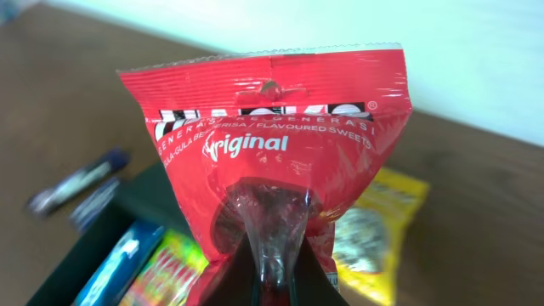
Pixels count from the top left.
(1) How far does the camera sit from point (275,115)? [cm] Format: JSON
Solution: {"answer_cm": 9.7}
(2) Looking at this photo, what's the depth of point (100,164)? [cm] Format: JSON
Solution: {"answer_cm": 42.5}
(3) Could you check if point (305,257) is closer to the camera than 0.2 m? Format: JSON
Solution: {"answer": true}
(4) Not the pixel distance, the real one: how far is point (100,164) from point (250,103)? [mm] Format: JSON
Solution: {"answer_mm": 415}
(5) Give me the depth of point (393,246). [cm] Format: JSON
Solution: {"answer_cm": 33.1}
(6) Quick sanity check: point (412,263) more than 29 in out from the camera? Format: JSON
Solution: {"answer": false}
